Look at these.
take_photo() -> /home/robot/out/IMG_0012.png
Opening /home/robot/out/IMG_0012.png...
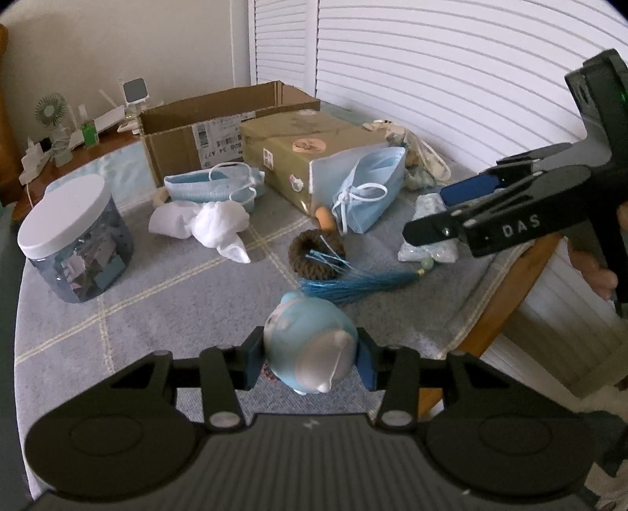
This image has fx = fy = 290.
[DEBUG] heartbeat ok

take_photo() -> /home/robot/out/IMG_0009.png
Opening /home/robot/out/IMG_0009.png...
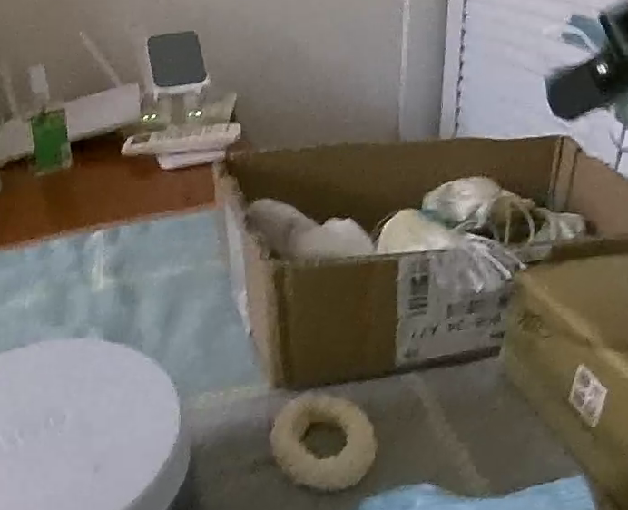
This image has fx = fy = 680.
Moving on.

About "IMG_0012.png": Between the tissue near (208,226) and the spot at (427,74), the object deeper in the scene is the spot at (427,74).
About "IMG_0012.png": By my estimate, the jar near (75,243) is 6.5 inches from the camera.
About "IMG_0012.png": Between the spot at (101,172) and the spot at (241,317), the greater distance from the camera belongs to the spot at (101,172).
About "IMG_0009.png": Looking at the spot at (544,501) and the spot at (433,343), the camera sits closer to the spot at (544,501).
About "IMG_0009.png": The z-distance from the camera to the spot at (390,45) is 40.4 inches.
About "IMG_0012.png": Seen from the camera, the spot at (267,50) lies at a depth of 29.0 inches.
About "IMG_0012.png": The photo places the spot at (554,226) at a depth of 3.9 inches.
